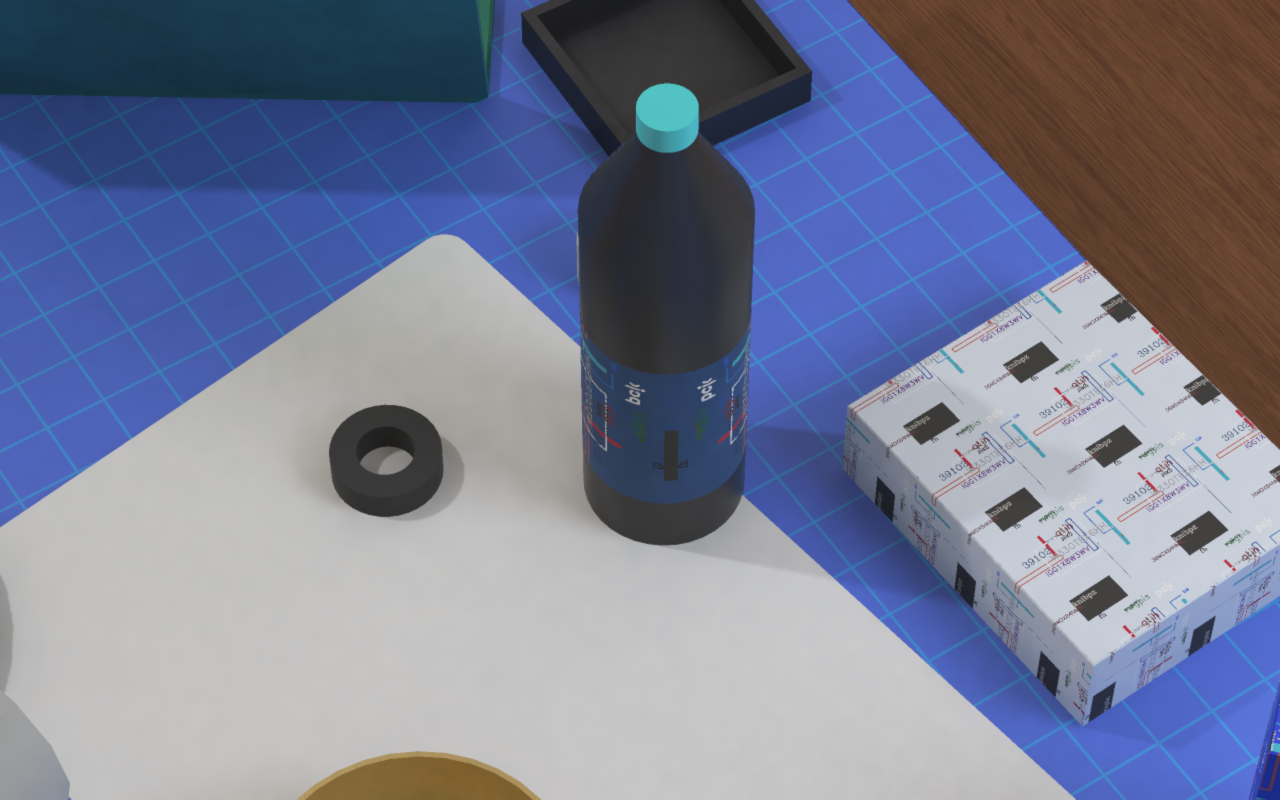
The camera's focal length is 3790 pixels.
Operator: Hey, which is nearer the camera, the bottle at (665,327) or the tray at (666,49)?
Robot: the bottle
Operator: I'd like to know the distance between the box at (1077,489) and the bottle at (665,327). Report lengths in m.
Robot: 0.26 m
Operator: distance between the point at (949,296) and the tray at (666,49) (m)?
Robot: 0.24 m
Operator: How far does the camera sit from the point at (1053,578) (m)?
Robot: 1.96 m
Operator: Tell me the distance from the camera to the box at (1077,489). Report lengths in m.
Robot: 1.99 m
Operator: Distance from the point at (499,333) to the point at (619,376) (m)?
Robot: 0.21 m
